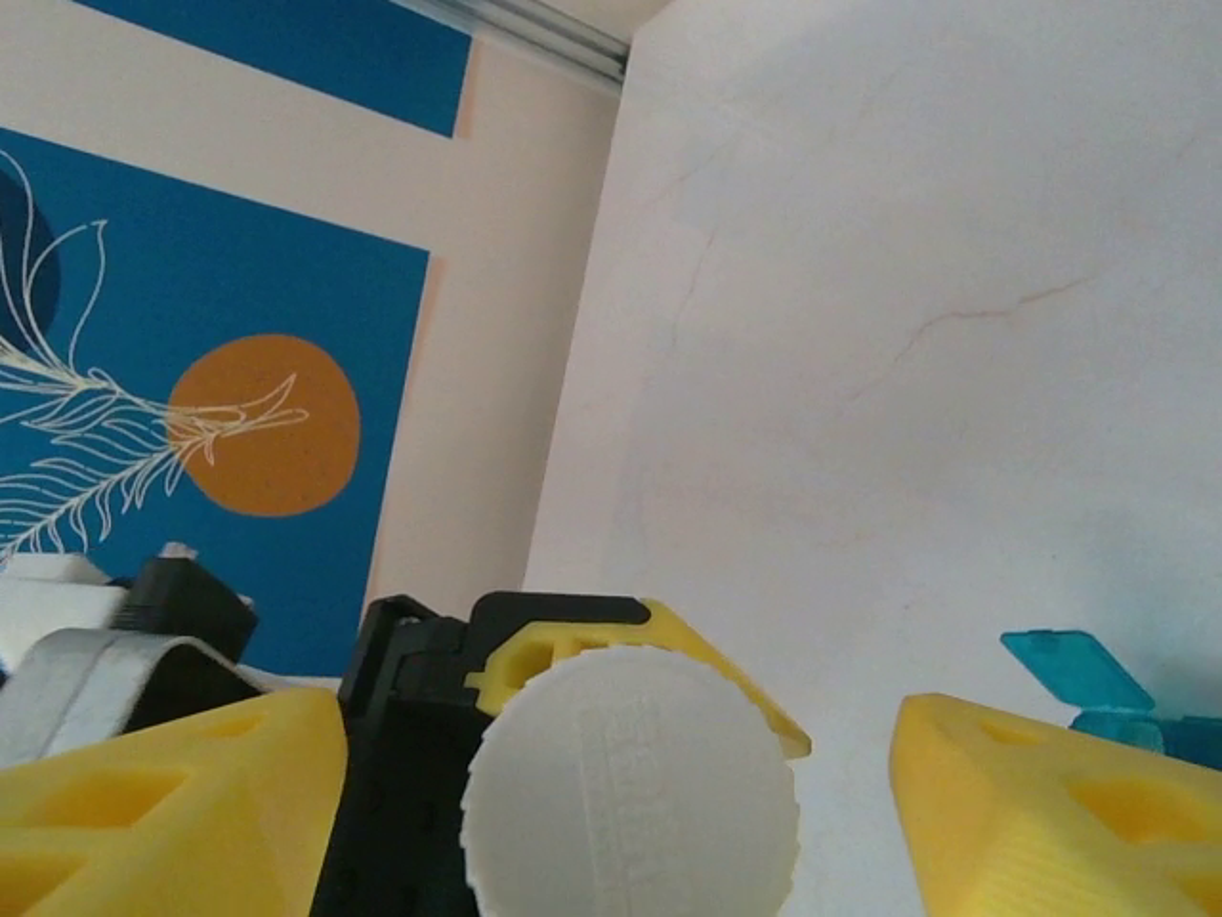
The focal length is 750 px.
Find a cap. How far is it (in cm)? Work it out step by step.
Position in the image: (631, 784)
Edges: (468, 781), (793, 781)
Size in the image = 793 - 468 = 325 px
True size ~ 3.9 cm
Depth = focal length * true size / size in the image = 750 * 3.9 / 325 = 9.0 cm
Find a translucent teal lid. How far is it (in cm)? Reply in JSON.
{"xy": [1079, 679], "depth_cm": 22.4}
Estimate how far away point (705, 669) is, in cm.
9.6
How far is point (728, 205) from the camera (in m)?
0.510
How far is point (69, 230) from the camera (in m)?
0.580
